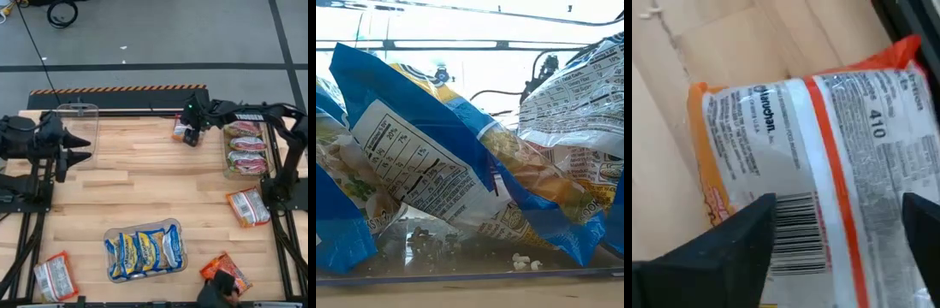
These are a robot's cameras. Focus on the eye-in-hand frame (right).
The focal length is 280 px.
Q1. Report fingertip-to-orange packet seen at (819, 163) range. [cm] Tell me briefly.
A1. My estimate: 1.9cm.

